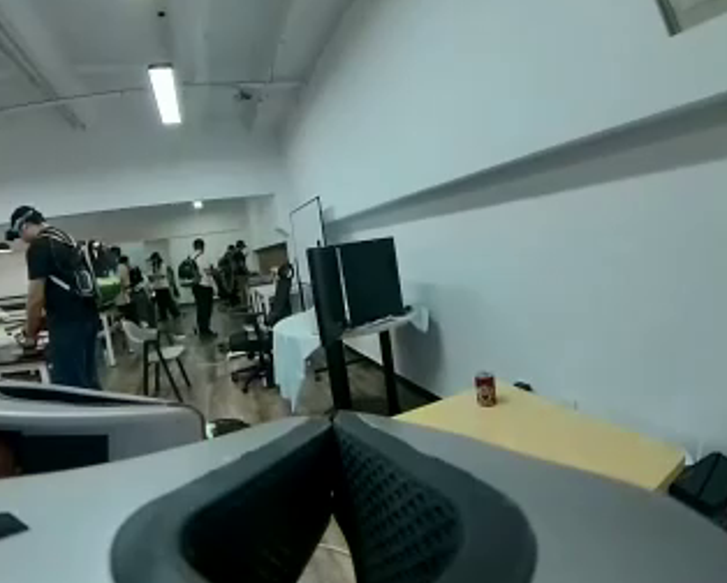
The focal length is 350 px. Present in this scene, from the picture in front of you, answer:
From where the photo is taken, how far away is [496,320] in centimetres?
177.6

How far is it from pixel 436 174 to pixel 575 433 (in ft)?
4.61

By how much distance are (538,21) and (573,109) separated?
37.6 centimetres

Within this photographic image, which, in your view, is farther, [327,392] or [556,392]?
[327,392]

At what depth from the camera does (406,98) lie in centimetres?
184.2

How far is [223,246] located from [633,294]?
15.625 feet

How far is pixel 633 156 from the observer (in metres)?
0.98

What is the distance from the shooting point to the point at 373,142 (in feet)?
7.45

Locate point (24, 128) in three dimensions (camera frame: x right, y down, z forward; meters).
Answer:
(-4.419, -1.967, 3.027)

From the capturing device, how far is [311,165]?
3546mm

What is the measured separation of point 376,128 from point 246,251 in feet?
10.75

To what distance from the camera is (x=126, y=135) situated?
12.003ft

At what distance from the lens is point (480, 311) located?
1879 mm

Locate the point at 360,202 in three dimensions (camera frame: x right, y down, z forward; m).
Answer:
(-0.024, -0.690, 2.634)

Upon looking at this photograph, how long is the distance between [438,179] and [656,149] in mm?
1030

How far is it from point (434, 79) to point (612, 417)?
175.4 cm

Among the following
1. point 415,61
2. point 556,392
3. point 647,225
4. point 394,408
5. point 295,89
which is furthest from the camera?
point 295,89

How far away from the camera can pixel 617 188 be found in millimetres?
1070

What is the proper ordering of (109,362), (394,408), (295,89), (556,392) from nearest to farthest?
(556,392) < (394,408) < (295,89) < (109,362)

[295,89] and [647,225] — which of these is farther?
[295,89]

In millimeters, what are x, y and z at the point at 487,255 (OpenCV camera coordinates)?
(640, -175, 1750)

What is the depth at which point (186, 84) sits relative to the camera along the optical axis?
2916 mm

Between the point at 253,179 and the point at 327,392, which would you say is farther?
the point at 253,179
